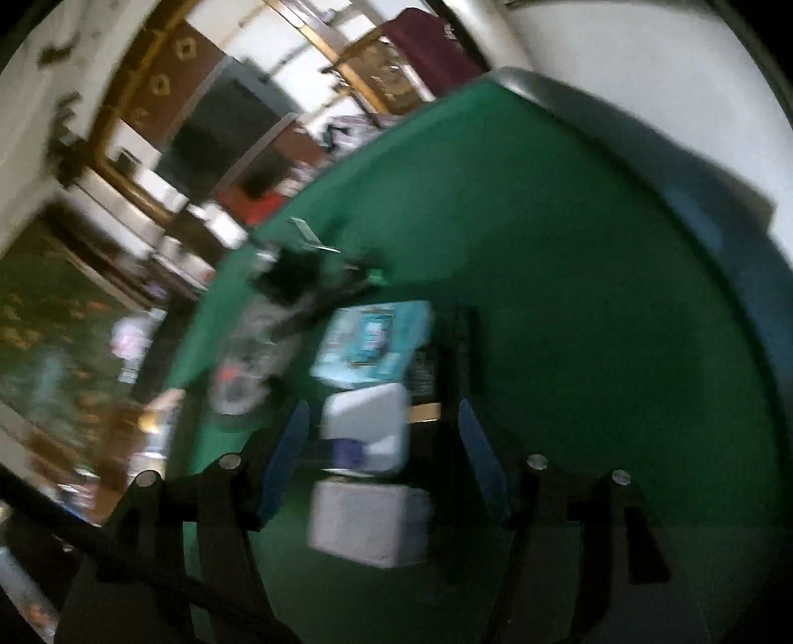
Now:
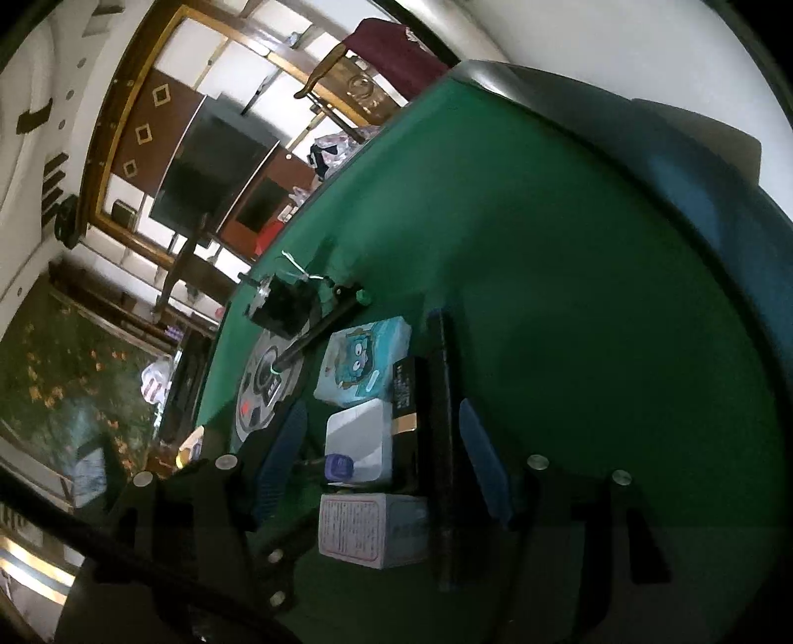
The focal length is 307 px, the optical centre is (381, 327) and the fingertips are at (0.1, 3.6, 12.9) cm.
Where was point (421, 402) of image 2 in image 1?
[442, 393]
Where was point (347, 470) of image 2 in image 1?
[352, 457]
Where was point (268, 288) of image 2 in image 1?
[278, 253]
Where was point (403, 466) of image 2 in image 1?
[417, 457]
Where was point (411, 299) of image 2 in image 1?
[429, 286]
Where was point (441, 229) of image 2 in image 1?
[468, 224]
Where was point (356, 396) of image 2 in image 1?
[367, 377]
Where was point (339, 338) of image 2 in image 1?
[349, 315]
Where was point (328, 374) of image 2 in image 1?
[332, 350]
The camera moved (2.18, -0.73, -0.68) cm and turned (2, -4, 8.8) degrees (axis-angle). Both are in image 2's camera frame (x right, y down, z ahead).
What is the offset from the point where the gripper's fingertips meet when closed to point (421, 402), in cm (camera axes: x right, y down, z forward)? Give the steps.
In image 1: (442, 393)
Lens distortion: small
Corrected for the turn = (442, 393) rotated by (-2, 4, -8.8) degrees = (476, 393)
Disparity in x = 476 - 421 = 55 px
Pixels from centre = 476 - 381 = 95 px
Depth = (focal length × move right - pixels from centre × move ahead) / disparity = (307 × 2.18 - 95 × (-0.68)) / 55 = (669.26 - (-64.6)) / 55 = 733.86 / 55 = 13.3 cm
Right of the camera ≈ 1.8 cm
Down from the camera ≈ 3.4 cm
From the fingertips = (right, down, depth) - fingertips = (1.8, 3.4, 13.3) - (0.1, 3.6, 12.9) = (1.7, -0.2, 0.4) cm
Is that point where the fingertips would close? yes
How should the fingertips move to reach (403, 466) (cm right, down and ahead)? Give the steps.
In image 1: (417, 457)
Lens distortion: small
Corrected for the turn = (417, 457) rotated by (-2, 4, -8.8) degrees = (461, 463)
Disparity in x = 461 - 403 = 58 px
Pixels from centre = 461 - 381 = 80 px
Depth = (focal length × move right - pixels from centre × move ahead) / disparity = (307 × 2.18 - 80 × (-0.68)) / 58 = (669.26 - (-54.4)) / 58 = 723.66 / 58 = 12.5 cm
Right of the camera ≈ 1.0 cm
Down from the camera ≈ 6.2 cm
From the fingertips = (right, down, depth) - fingertips = (1.0, 6.2, 12.5) - (0.1, 3.6, 12.9) = (0.9, 2.6, -0.4) cm
Is that point where the fingertips would close? no
